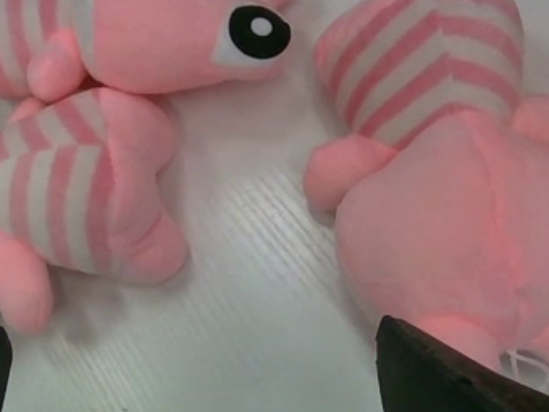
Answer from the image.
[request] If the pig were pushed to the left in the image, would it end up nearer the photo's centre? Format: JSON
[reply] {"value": "yes"}
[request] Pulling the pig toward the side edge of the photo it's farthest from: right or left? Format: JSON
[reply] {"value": "left"}
